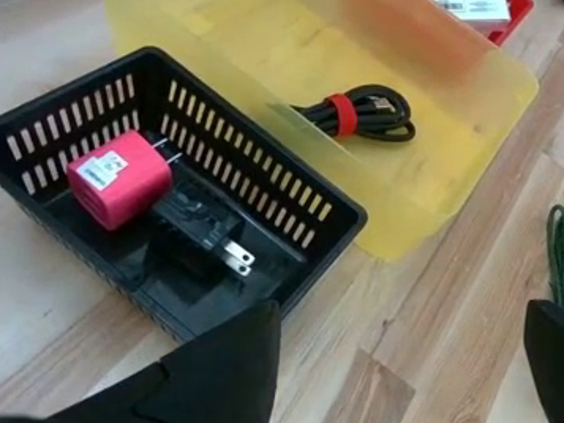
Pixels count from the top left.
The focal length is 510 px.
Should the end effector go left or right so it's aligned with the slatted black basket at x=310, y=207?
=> left
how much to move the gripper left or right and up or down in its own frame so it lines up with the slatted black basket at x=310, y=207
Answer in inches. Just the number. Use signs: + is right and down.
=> [-1.5, +1.1]
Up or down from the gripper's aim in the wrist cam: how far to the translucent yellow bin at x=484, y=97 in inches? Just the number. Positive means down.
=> -0.8
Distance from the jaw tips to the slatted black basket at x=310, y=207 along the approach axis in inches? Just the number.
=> 6.9
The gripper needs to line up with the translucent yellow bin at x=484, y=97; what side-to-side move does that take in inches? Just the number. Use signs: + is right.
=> +3.4
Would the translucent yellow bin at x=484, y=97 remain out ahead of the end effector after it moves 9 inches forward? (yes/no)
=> yes
